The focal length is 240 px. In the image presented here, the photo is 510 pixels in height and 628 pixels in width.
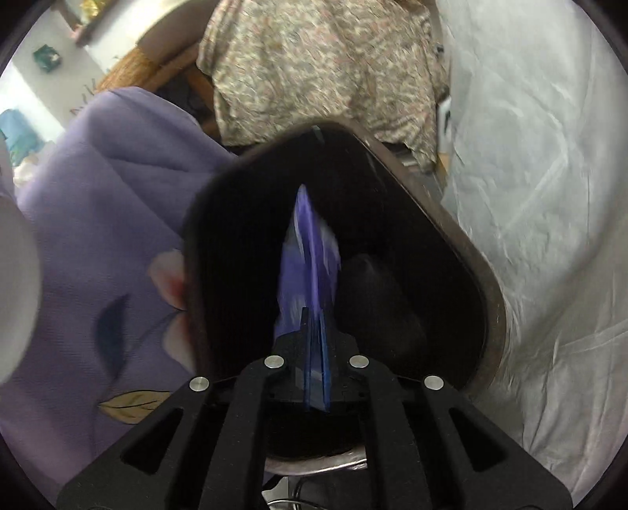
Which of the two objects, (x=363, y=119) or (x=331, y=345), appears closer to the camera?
(x=331, y=345)

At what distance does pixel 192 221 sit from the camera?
23.7 centimetres

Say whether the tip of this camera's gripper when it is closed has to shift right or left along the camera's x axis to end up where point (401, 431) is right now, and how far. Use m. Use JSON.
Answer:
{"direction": "right", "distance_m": 0.020}

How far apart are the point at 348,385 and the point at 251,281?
0.845ft

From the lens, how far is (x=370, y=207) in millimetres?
262

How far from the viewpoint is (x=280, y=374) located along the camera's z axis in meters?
0.074

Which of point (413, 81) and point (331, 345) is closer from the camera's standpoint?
point (331, 345)

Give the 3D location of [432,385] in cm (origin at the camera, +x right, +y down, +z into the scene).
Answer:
(3.7, 4.2, 6.1)

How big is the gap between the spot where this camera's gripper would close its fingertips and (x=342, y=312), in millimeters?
257

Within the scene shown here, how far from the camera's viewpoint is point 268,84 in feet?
1.548

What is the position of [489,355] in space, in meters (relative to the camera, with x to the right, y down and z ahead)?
(0.090, 0.053, 0.092)

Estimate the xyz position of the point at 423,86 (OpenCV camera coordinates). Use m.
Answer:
(0.270, -0.415, 0.449)

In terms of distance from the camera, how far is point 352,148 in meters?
0.210

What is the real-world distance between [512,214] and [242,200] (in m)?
0.331

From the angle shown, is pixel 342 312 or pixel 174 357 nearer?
pixel 174 357

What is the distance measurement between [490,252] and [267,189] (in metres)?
0.324

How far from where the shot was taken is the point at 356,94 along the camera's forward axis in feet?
1.573

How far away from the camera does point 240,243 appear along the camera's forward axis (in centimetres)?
30.4

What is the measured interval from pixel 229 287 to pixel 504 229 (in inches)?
13.50

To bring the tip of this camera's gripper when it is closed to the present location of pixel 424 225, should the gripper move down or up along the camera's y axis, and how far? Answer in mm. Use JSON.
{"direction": "up", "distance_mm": 55}

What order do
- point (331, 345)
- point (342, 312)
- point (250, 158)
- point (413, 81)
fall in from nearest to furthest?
point (331, 345)
point (250, 158)
point (342, 312)
point (413, 81)

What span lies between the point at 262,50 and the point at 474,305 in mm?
596

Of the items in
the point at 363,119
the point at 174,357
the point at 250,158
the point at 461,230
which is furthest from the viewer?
the point at 363,119

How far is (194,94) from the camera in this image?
1.684 feet

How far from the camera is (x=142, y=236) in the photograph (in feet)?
0.530

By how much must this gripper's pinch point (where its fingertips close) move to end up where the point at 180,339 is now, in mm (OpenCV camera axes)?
(-113, 35, 41)

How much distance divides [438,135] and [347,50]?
0.365m
